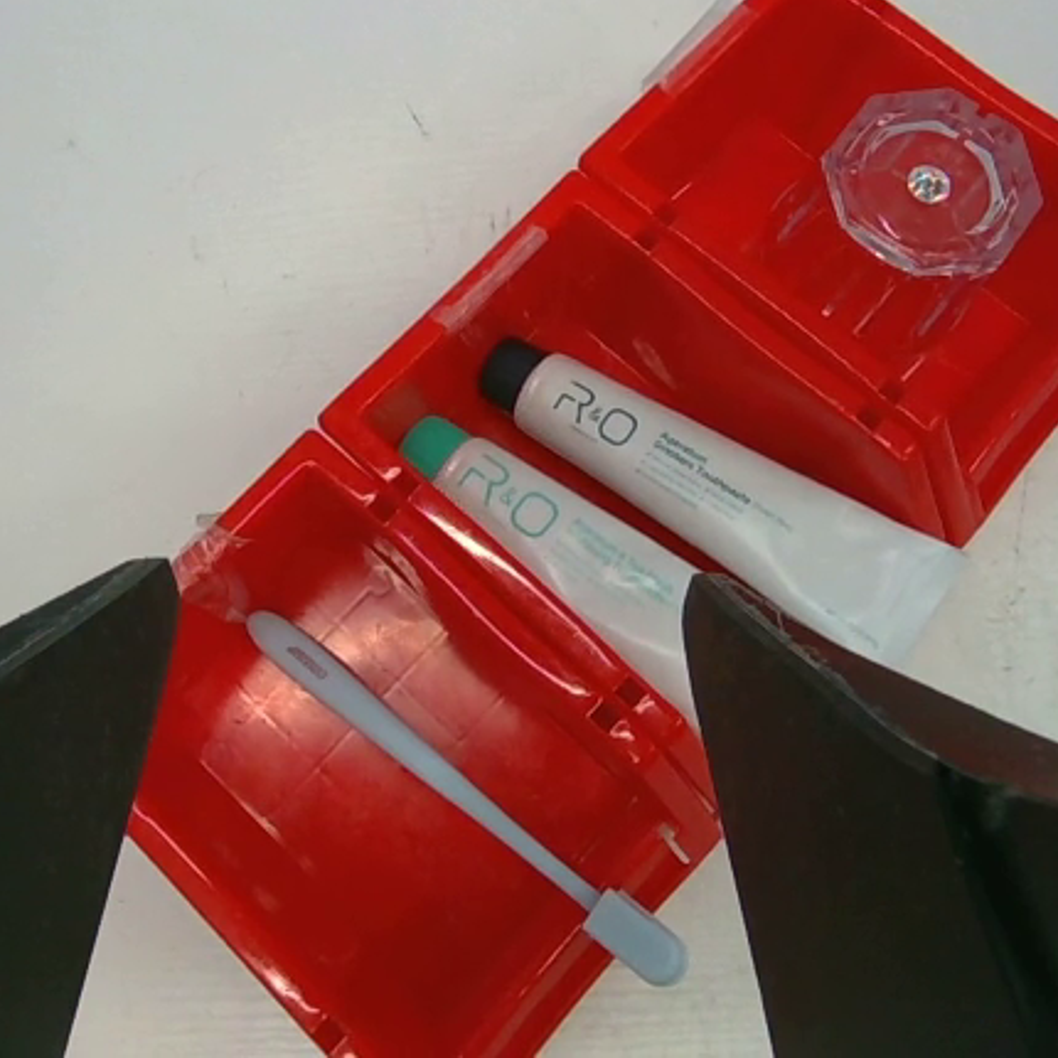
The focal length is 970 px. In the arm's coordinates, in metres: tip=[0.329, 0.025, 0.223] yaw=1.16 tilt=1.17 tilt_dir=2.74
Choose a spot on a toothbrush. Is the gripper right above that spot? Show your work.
Toothbrush: at (623, 928)
Going straight down, the gripper lands at: (460, 687)
Gap right in the picture ≈ 0.048 m
Gap up in the picture ≈ -0.071 m
Picture right, in the arm's axes = (cos(yaw), sin(yaw)) = (cos(1.16), sin(1.16)) = (0.399, 0.917)
Picture up, in the arm's axes = (-sin(yaw), cos(yaw)) = (-0.917, 0.399)
Move = gap right × picture right + gap up × picture up = 0.048 × (0.399, 0.917) + (-0.071) × (-0.917, 0.399) = (0.084, 0.016) m
New position = tip + move = (0.329, 0.025) + (0.084, 0.016) = (0.413, 0.041) m
Distance to move = √(0.084² + 0.016²) = 0.086 m
Lined up (within 0.02 m)? 0.086 ≥ 0.02, so no
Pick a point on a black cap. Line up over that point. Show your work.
Black cap: at (515, 357)
Going straight down, the gripper lands at: (460, 687)
Gap right in the picture ≈ 0.019 m
Gap up in the picture ≈ 0.112 m
Picture right, in the arm's axes = (cos(yaw), sin(yaw)) = (cos(1.16), sin(1.16)) = (0.399, 0.917)
Picture up, in the arm's axes = (-sin(yaw), cos(yaw)) = (-0.917, 0.399)
Move = gap right × picture right + gap up × picture up = 0.019 × (0.399, 0.917) + 0.112 × (-0.917, 0.399) = (-0.095, 0.062) m
New position = tip + move = (0.329, 0.025) + (-0.095, 0.062) = (0.234, 0.087) m
Distance to move = √((-0.095)² + 0.062²) = 0.113 m
Lined up to begin with (within 0.02 m)? 0.113 ≥ 0.02, so no
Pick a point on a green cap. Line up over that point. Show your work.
Green cap: at (431, 441)
Going straight down, the gripper lands at: (460, 687)
Gap right in the picture ≈ -0.011 m
Gap up in the picture ≈ 0.083 m
Picture right, in the arm's axes = (cos(yaw), sin(yaw)) = (cos(1.16), sin(1.16)) = (0.399, 0.917)
Picture up, in the arm's axes = (-sin(yaw), cos(yaw)) = (-0.917, 0.399)
Move = gap right × picture right + gap up × picture up = -0.011 × (0.399, 0.917) + 0.083 × (-0.917, 0.399) = (-0.081, 0.023) m
New position = tip + move = (0.329, 0.025) + (-0.081, 0.023) = (0.248, 0.048) m
Distance to move = √((-0.081)² + 0.023²) = 0.084 m
Lined up to begin with (within 0.02 m)? 0.084 ≥ 0.02, so no
